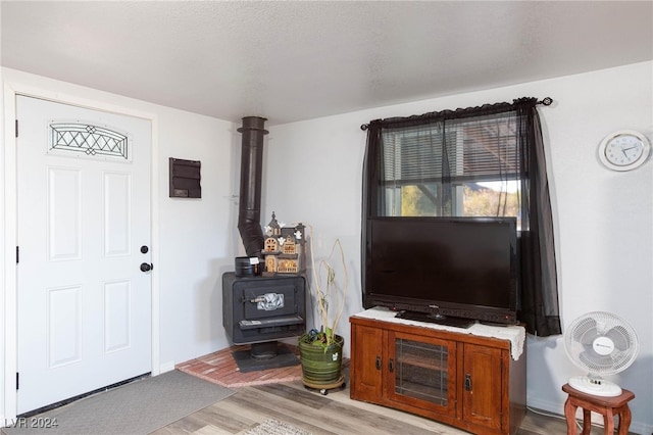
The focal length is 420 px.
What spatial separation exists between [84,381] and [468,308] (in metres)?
2.80

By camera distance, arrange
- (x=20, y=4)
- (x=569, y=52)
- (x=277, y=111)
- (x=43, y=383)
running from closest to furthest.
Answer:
(x=20, y=4)
(x=569, y=52)
(x=43, y=383)
(x=277, y=111)

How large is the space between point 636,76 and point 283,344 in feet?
11.7

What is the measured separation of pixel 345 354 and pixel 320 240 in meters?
1.08

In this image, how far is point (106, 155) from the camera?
3184mm

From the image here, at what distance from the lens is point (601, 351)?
2230 mm

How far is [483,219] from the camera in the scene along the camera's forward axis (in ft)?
8.91

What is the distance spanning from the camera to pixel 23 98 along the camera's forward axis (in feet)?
9.03

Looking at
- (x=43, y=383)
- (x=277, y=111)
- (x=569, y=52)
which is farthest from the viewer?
(x=277, y=111)

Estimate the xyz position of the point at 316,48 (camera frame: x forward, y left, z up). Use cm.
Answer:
(233, 5, 94)

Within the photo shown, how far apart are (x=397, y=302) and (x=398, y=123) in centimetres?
143

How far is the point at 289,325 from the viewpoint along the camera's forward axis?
366 cm

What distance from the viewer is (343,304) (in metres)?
3.72

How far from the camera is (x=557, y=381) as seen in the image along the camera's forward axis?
2.83 m

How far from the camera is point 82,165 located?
120 inches

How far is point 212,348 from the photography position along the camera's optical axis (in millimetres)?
4043

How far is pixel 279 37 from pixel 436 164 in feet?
5.30

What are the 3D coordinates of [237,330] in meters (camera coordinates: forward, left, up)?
(3.51, 0.75, -0.94)

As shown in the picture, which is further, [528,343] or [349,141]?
[349,141]

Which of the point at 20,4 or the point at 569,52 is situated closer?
the point at 20,4

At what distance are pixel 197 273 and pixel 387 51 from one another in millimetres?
2599

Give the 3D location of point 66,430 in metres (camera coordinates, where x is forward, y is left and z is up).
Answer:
(2.61, 1.62, -1.32)

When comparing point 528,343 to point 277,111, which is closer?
point 528,343
